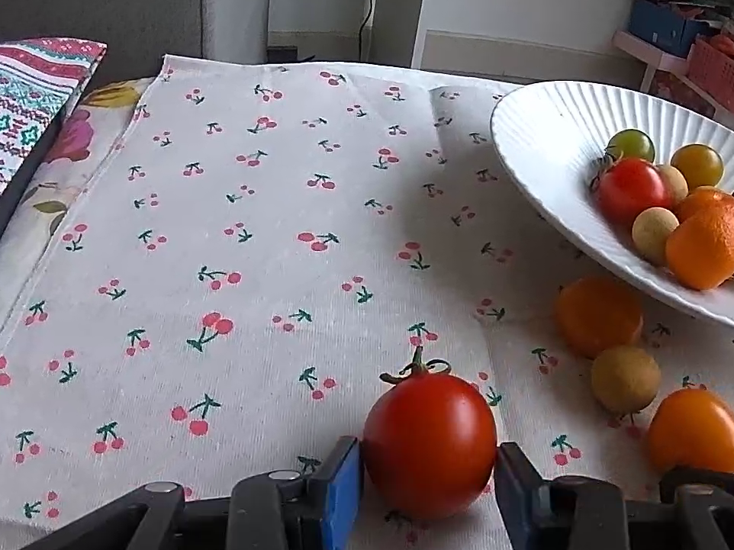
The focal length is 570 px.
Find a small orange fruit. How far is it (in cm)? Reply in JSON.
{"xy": [599, 314], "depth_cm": 21.0}
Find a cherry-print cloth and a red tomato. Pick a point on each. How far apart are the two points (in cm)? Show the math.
Cherry-print cloth: pixel (277, 232), depth ≈ 24.3 cm
Red tomato: pixel (429, 435), depth ≈ 14.0 cm
Difference across the image ≈ 9.5 cm
Depth difference = 24.3 - 14.0 = 10.3 cm
Straight-line distance = sqrt(difference across the image^2 + depth difference^2) = sqrt(9.5^2 + 10.3^2) = 14.0 cm
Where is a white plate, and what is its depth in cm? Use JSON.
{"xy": [548, 129], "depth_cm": 28.8}
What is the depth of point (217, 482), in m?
0.16
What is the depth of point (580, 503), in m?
0.10
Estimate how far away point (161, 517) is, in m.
0.08
